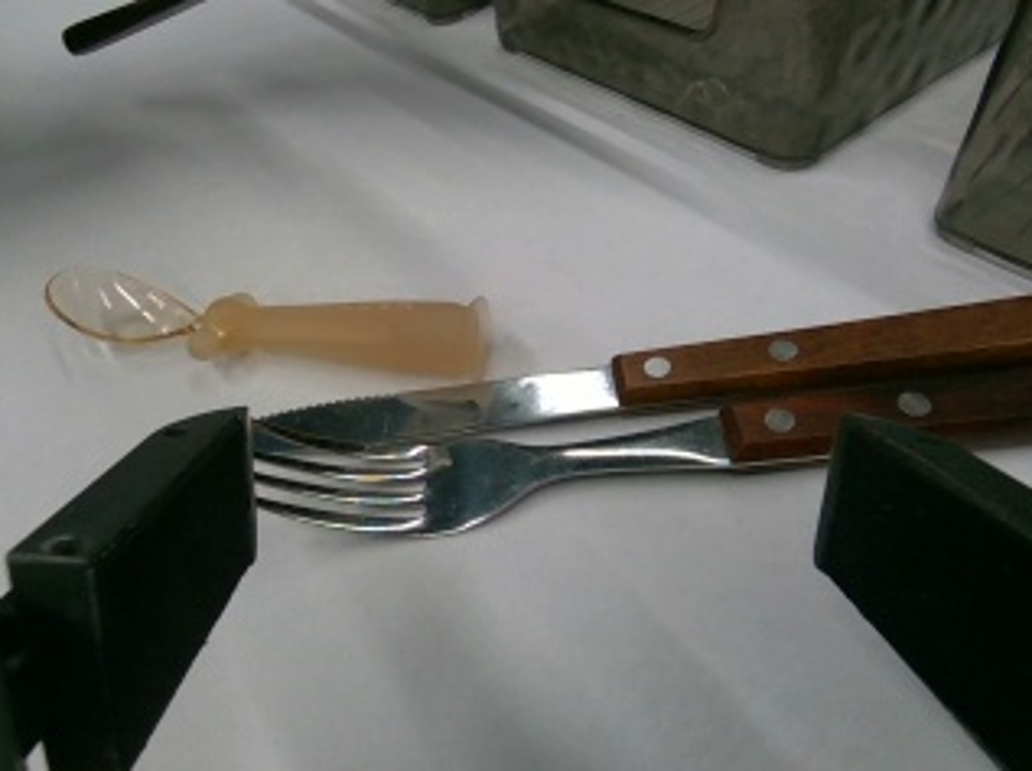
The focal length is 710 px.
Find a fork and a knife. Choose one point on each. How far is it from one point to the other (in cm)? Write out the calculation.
Fork: at (415, 489), depth ≈ 15.7 cm
Knife: at (1027, 330), depth ≈ 14.5 cm
Offset in the image plane ≈ 13.2 cm
Depth offset = 15.7 − 14.5 = 1.2 cm
Total distance = √(offset in the image plane² + depth offset²) = √(13.2² + 1.2²) = 13.3 cm
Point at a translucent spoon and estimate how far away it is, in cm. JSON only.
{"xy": [421, 336], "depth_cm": 17.5}
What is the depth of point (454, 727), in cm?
12.4
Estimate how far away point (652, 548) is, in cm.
14.0
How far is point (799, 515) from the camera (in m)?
0.140
